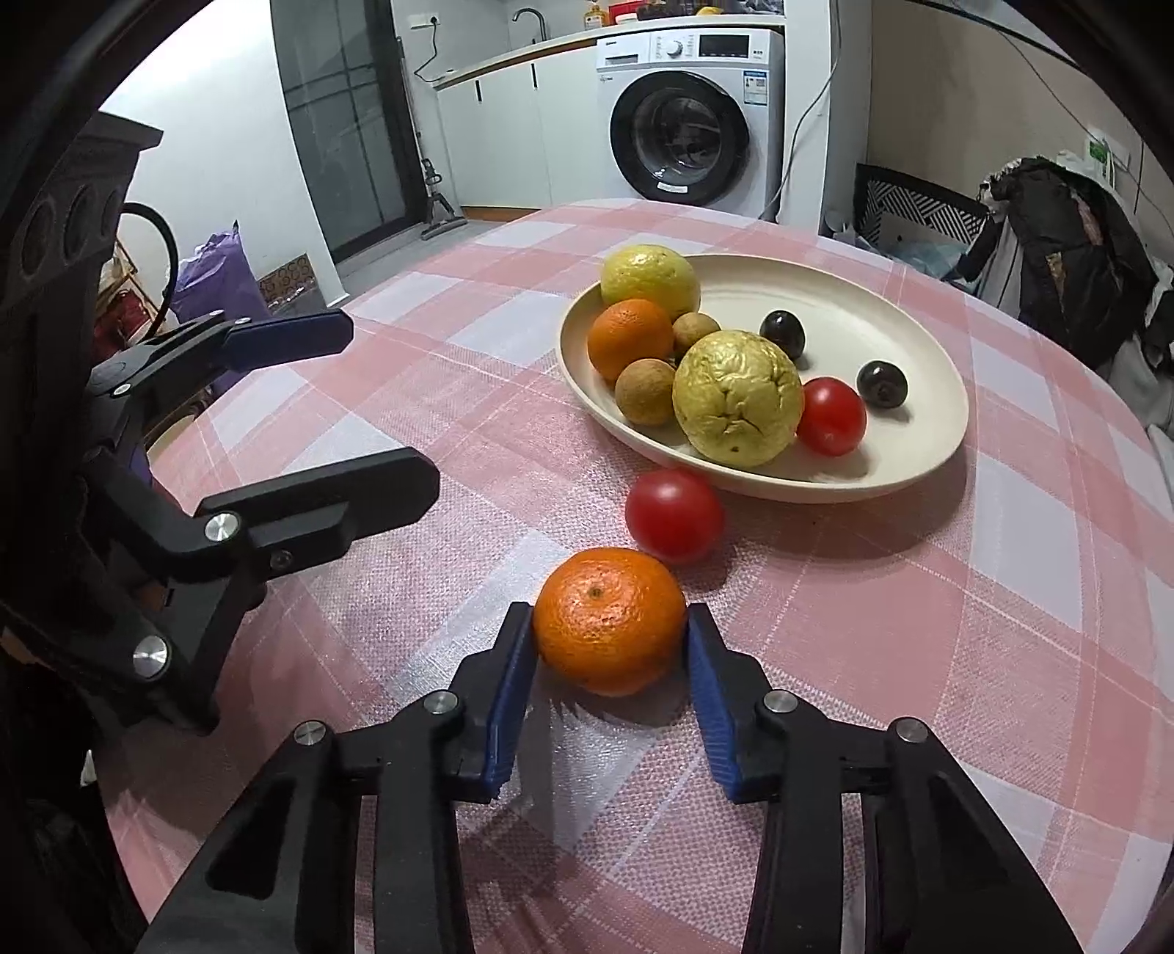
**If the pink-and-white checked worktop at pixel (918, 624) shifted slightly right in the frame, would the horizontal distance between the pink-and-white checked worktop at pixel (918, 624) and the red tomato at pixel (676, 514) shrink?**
no

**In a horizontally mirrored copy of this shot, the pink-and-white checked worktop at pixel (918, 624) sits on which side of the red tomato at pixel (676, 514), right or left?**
left

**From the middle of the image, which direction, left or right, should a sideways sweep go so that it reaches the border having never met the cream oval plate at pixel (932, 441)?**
left

